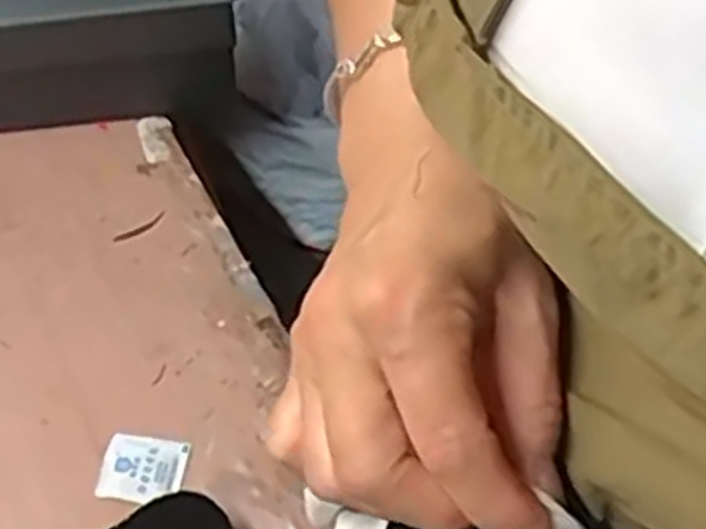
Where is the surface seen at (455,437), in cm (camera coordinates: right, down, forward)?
(2.5, 4.4, 26.5)

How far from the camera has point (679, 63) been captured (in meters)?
0.23

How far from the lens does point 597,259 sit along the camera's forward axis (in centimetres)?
24.8

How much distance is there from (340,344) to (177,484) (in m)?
0.35

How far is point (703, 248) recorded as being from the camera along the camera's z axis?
0.762 feet

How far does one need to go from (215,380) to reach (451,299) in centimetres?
39.4

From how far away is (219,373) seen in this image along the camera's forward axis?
648 millimetres

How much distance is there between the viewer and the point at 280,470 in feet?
1.98

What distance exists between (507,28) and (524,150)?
3.1cm

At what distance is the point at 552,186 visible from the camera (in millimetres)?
252

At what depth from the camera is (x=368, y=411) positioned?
0.911 ft

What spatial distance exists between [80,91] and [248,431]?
288 millimetres

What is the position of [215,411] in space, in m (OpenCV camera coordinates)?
(-0.085, 0.091, 0.631)

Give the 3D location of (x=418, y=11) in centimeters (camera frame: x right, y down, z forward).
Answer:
(1.5, -6.4, 28.0)

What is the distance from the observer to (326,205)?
921 mm

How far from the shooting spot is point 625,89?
0.796 feet
